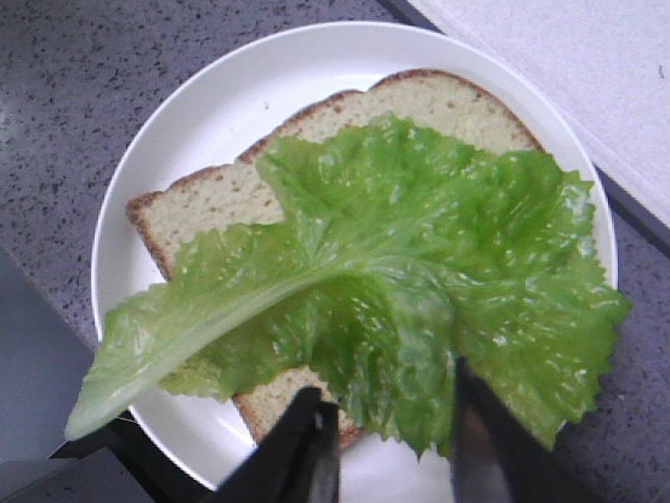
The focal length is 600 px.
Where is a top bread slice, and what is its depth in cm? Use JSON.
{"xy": [213, 198], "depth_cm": 21.6}
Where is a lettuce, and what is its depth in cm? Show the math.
Position in the image: (424, 248)
Opposite edges: (175, 274), (618, 293)
Size in the image = √((618 - 175)² + (293 - 274)²) = 443 px
Physical size ≈ 14.0 cm
Depth = focal length × physical size / size in the image = 600 × 14.0 / 443 = 19.0 cm
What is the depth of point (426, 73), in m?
0.23
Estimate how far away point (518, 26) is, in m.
0.26
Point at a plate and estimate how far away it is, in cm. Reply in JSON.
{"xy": [245, 92], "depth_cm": 24.1}
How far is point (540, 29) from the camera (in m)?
0.26
